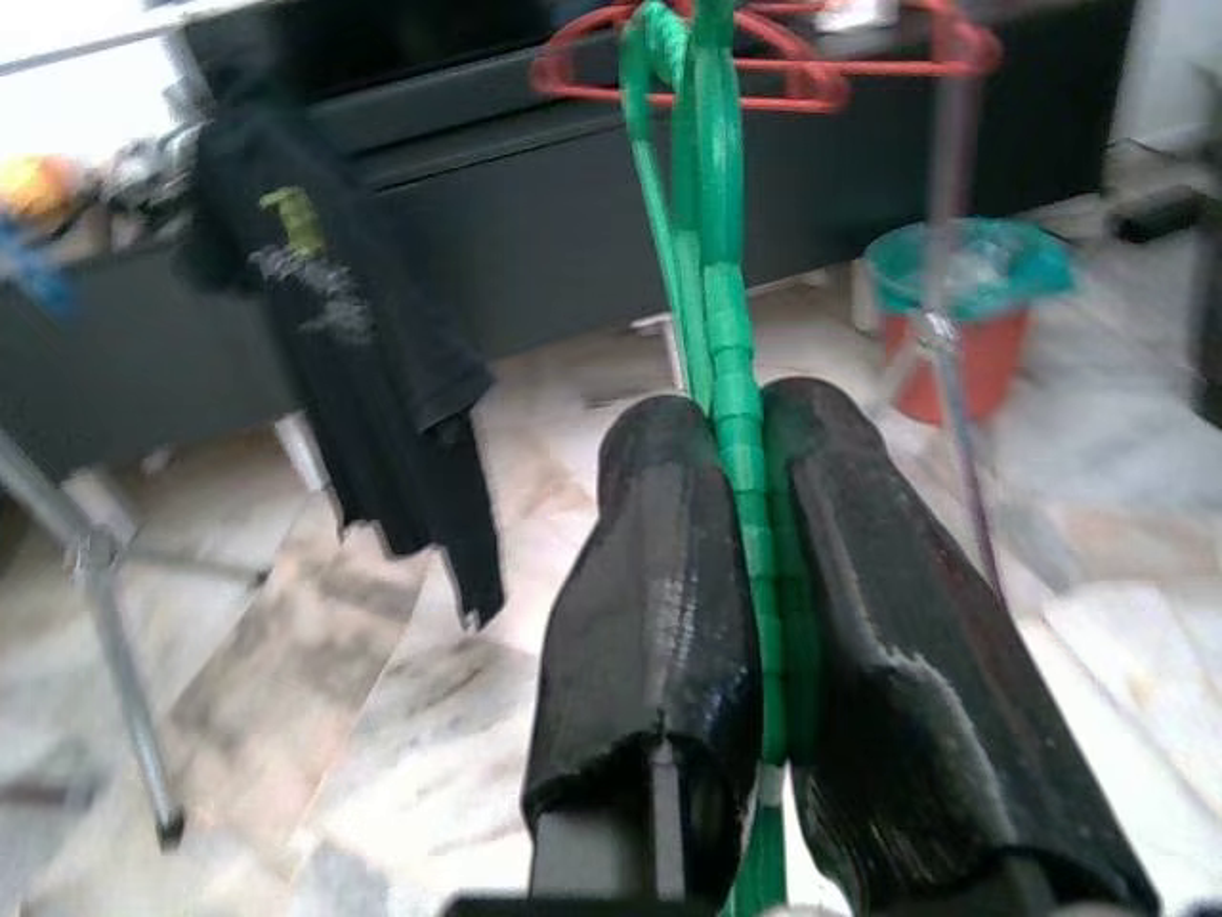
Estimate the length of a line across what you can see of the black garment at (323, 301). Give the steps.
Real size: about 56.9 cm
Edge pixels: (212, 123), (501, 585)
Apparent size = sqrt((501 - 212)^2 + (585 - 123)^2) = 545 px
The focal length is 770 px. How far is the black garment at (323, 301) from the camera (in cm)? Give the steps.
Depth = focal length * real size / apparent size = 770 * 56.9 / 545 = 80.4 cm
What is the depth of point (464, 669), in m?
1.05
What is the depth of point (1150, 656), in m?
0.89
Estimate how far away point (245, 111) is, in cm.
71.0
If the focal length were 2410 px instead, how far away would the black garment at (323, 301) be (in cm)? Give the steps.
Depth = focal length * real size / apparent size = 2410 * 56.9 / 545 = 251.6 cm
